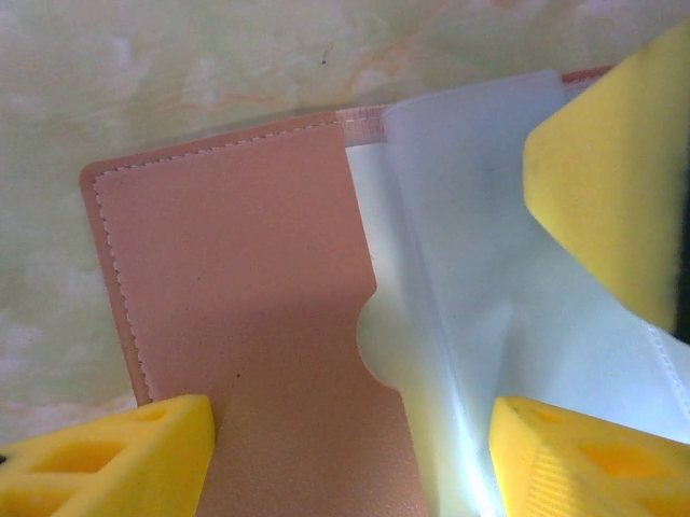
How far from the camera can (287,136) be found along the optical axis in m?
0.100

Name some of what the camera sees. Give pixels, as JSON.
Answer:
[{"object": "clear pockets", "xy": [485, 323]}]

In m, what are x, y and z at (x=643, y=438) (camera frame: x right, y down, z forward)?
(0.048, 0.029, 0.068)

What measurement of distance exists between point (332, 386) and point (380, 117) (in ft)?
0.213

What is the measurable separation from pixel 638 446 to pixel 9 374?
125mm

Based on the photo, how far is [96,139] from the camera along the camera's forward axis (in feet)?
0.323

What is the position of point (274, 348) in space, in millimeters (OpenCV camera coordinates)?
(-16, 21, 97)

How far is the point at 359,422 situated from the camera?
9.7cm

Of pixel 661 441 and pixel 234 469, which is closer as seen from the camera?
pixel 661 441

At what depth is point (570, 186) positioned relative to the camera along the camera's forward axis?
6.5cm

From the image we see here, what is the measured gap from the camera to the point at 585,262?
0.062 meters

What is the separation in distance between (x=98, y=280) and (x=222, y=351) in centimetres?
3.3

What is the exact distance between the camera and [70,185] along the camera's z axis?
3.84 inches

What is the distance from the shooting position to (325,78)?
0.104 meters

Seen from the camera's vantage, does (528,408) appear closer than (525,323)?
Yes

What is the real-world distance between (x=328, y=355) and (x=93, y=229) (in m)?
0.061

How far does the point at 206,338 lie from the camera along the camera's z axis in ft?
0.314
